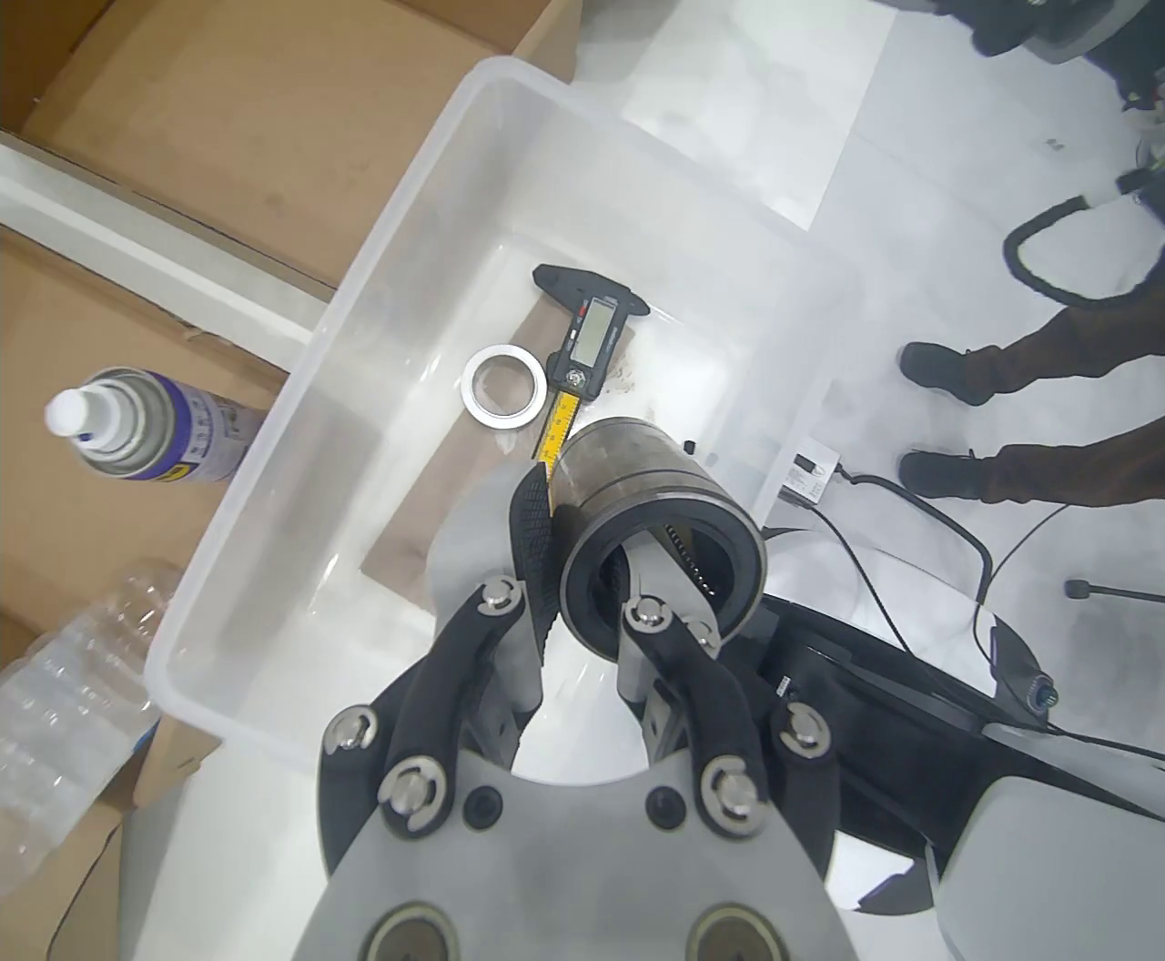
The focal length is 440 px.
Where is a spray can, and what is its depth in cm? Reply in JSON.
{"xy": [135, 425], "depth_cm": 15.0}
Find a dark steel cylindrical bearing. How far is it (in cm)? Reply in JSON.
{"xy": [621, 479], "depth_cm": 11.7}
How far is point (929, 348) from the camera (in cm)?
102.2
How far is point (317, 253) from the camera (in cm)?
25.2
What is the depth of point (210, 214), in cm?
24.4
